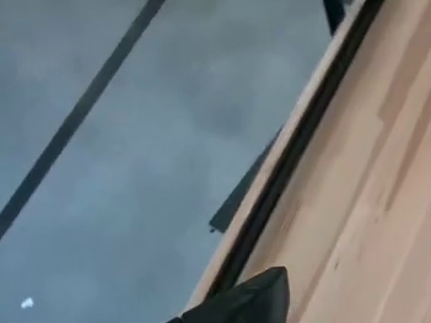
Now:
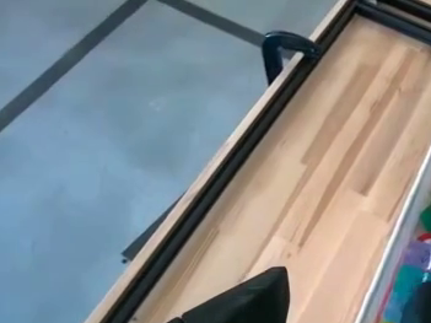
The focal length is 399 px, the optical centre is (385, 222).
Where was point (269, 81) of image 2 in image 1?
[332, 29]
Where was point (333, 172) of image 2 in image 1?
[414, 125]
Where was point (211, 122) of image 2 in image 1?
[272, 80]
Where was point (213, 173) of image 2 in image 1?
[288, 140]
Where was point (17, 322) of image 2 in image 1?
[132, 286]
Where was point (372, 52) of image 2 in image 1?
out of view
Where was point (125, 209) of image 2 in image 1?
[205, 177]
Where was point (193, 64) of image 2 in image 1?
[247, 22]
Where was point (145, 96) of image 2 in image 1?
[207, 62]
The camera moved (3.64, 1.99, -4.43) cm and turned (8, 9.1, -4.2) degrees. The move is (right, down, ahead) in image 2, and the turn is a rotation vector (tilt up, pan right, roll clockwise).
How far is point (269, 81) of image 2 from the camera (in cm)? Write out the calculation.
In image 1: (332, 29)
Lens distortion: small
Without the rotation = (332, 29) rotated by (-8, -9.1, 4.2) degrees = (283, 84)
Shift in x = 283 − 269 = 14 px
Pixels from centre = 283 − 385 = -102 px
Depth = (focal length × move right − pixels from centre × move ahead) ÷ shift = (399 × 3.64 − (-102) × (-4.43)) ÷ 14 = (1452.36 − 451.86) ÷ 14 = 1000.5 ÷ 14 = 71.5 cm
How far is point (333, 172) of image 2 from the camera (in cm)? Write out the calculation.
In image 1: (414, 125)
Lens distortion: small
Without the rotation = (414, 125) rotated by (-8, -9.1, 4.2) degrees = (355, 183)
Shift in x = 355 − 333 = 22 px
Pixels from centre = 355 − 385 = -30 px
Depth = (focal length × move right − pixels from centre × move ahead) ÷ shift = (399 × 3.64 − (-30) × (-4.43)) ÷ 22 = (1452.36 − 132.9) ÷ 22 = 1319.46 ÷ 22 = 60.0 cm
